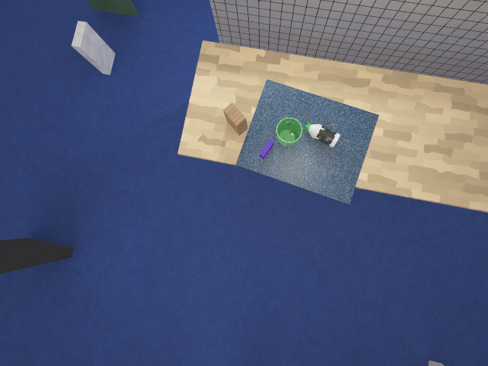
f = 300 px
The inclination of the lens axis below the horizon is 83 degrees.
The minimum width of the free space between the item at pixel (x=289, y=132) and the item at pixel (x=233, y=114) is 115 millimetres.
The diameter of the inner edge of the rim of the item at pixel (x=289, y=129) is 89 millimetres.
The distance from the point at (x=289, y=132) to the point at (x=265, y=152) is 139 millimetres.
